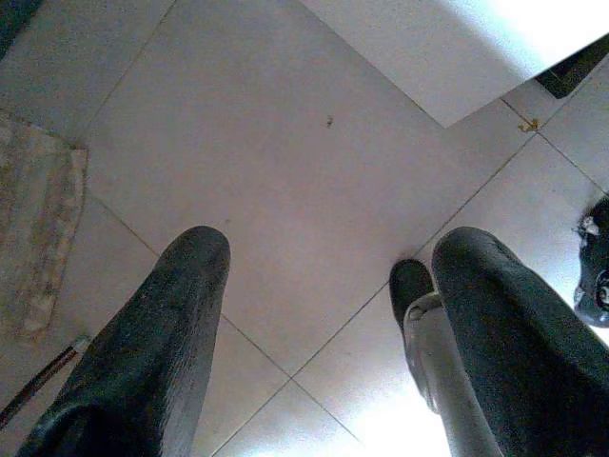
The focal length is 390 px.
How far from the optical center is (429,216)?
0.61 m

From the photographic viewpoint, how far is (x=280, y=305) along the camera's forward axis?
651mm

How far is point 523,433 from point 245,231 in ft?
1.97

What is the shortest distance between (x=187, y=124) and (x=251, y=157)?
0.410ft

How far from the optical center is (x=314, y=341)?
649 millimetres

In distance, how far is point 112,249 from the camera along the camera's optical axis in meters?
0.70

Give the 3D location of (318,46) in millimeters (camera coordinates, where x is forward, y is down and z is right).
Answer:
(606, -282, 17)

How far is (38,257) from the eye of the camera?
70.3cm

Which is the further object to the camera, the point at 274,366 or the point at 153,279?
the point at 274,366

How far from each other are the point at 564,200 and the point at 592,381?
2.097ft

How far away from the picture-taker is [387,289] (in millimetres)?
627

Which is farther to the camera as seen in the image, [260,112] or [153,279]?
[260,112]

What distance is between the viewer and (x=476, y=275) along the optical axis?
0.270 feet

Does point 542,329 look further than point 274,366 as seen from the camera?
No

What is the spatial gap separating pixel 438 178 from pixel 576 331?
572mm

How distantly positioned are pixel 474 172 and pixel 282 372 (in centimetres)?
45.7

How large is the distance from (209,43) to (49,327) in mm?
599

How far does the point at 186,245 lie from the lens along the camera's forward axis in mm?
91

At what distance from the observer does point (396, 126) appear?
23.71 inches

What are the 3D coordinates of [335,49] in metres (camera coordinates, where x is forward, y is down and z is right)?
(0.603, -0.275, 0.044)

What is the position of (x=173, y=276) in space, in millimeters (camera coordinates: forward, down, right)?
(76, 10, -26)
